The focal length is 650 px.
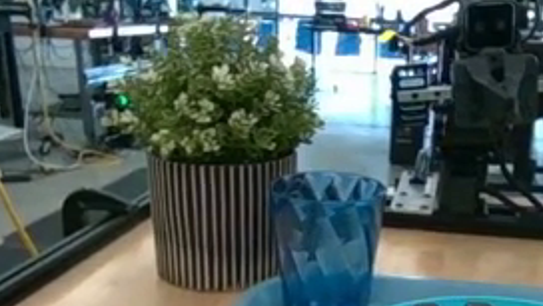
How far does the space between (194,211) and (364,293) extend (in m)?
0.158

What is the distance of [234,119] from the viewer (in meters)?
0.533

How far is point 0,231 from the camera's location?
3082 millimetres

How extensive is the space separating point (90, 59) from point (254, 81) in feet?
13.019

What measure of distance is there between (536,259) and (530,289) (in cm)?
15.7

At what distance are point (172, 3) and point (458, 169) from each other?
4.243 m

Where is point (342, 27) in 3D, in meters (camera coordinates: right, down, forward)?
(0.476, -0.813, 4.317)

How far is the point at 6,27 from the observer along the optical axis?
4011 mm

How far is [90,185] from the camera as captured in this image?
363.1cm

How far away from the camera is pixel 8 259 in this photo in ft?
9.010

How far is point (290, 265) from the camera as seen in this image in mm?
478

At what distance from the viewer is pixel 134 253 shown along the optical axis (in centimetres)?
66.1

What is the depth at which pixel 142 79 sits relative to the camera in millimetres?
568

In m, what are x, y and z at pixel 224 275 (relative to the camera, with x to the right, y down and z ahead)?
(-0.039, 0.105, 0.562)

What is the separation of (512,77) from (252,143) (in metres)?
0.231

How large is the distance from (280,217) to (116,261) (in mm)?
225

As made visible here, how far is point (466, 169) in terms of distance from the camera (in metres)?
0.729

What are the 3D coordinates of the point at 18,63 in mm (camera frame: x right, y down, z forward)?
(-1452, -510, 4219)
